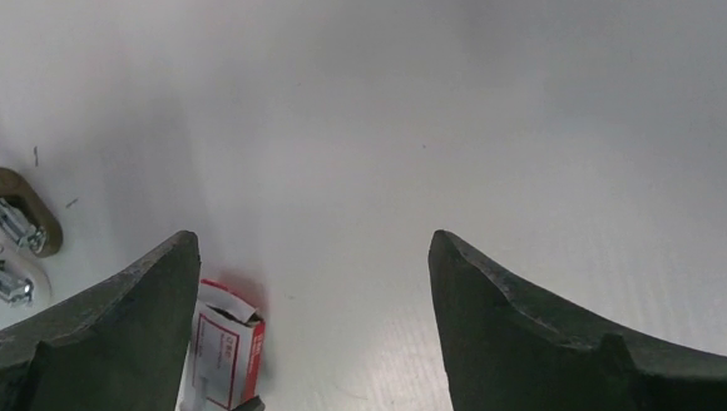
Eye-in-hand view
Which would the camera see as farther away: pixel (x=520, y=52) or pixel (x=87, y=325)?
pixel (x=520, y=52)
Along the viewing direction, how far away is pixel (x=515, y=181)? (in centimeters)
19.1 cm
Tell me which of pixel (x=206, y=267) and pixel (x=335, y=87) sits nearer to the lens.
pixel (x=335, y=87)
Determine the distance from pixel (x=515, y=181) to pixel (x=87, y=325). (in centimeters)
14.8 cm
